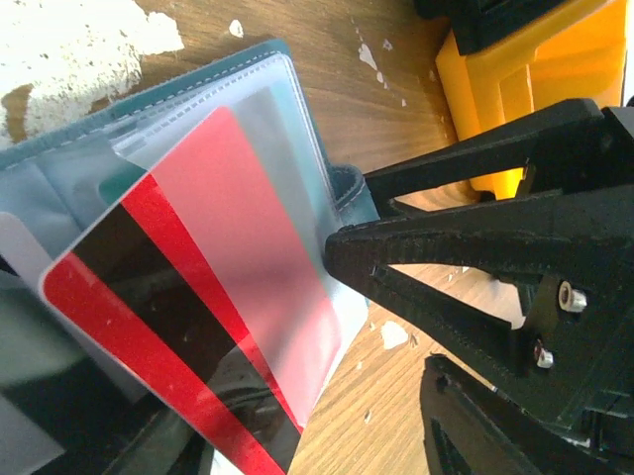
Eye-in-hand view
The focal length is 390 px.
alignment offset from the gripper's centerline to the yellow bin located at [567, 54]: 7.6 in right / 2.9 in up
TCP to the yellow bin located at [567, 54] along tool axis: 10.2 in
